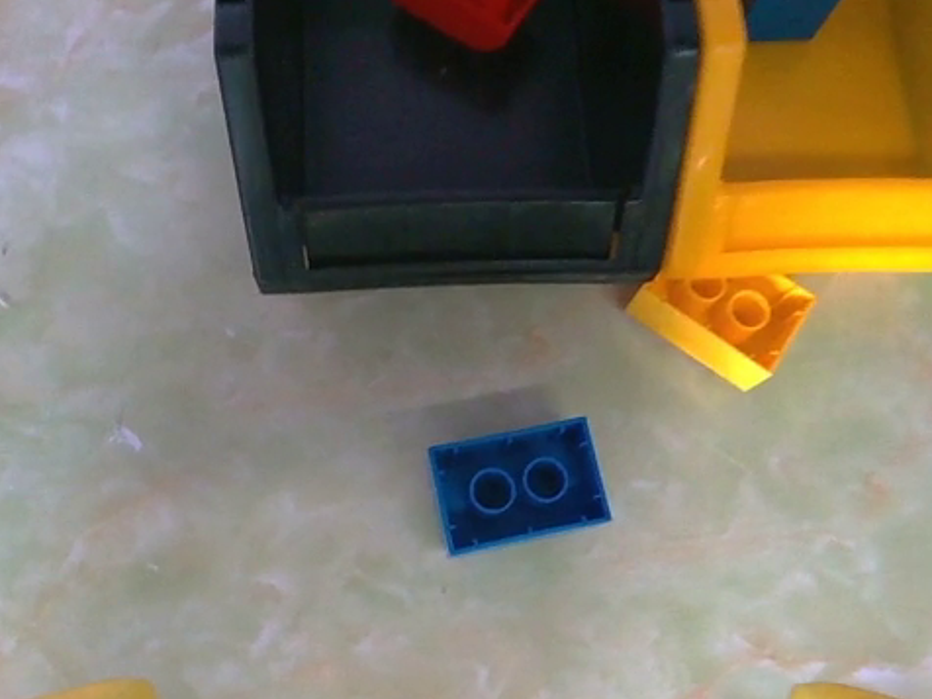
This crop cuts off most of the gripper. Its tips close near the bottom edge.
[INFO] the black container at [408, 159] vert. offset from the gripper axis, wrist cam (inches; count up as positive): 1.0
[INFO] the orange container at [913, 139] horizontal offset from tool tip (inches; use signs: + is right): 6.2
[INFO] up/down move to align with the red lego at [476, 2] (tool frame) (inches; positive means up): 2.9
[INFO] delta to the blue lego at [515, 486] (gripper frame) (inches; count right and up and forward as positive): (0.5, -2.1, 4.8)
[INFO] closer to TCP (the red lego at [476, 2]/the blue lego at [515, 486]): blue lego
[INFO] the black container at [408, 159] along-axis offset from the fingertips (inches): 8.1
